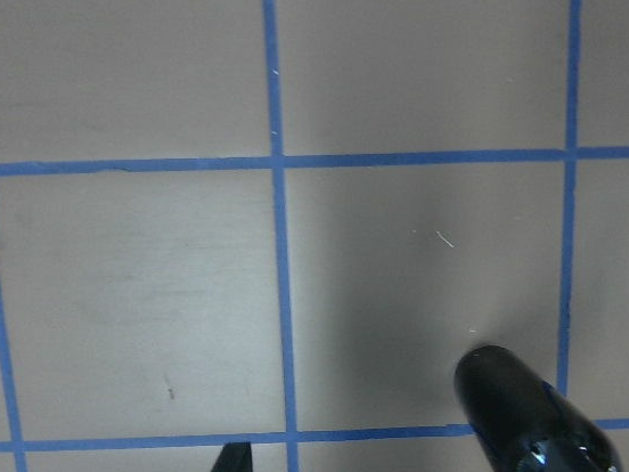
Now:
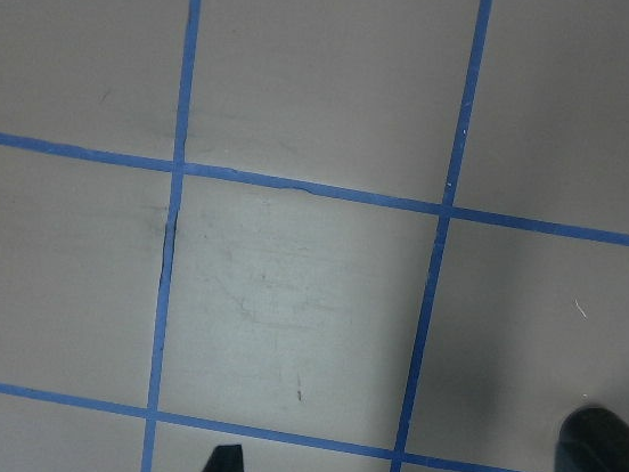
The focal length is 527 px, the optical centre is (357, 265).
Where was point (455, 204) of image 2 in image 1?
[285, 153]
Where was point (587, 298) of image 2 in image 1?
[450, 226]
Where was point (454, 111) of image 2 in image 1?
[260, 52]
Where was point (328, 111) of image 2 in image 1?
[126, 78]
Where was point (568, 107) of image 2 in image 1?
[380, 25]
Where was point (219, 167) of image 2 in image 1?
[23, 162]
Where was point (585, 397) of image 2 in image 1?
[473, 334]
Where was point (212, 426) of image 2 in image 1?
[86, 446]
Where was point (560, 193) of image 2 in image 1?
[394, 119]
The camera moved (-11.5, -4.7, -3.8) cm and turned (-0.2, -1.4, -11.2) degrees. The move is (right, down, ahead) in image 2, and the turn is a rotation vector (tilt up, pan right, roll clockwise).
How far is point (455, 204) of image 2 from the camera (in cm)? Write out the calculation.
Match in image 1: (285, 153)
Lens distortion: small
With the camera's turn undone = (285, 153) rotated by (0.2, 1.4, 11.2) degrees = (321, 141)
Shift in x = 321 − 455 = -134 px
Pixels from centre = 321 − 357 = -36 px
Depth = (focal length × move right − pixels from centre × move ahead) ÷ shift = (527 × (-11.5) − (-36) × (-3.8)) ÷ (-134) = (-6060.5 − 136.8) ÷ (-134) = -6197.3 ÷ (-134) = 46.2 cm
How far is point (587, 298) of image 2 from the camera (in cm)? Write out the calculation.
Match in image 1: (450, 226)
Lens distortion: small
With the camera's turn undone = (450, 226) rotated by (0.2, 1.4, 11.2) degrees = (469, 244)
Shift in x = 469 − 587 = -118 px
Pixels from centre = 469 − 357 = 112 px
Depth = (focal length × move right − pixels from centre × move ahead) ÷ shift = (527 × (-11.5) − 112 × (-3.8)) ÷ (-118) = (-6060.5 − (-425.6)) ÷ (-118) = -5634.9 ÷ (-118) = 47.8 cm
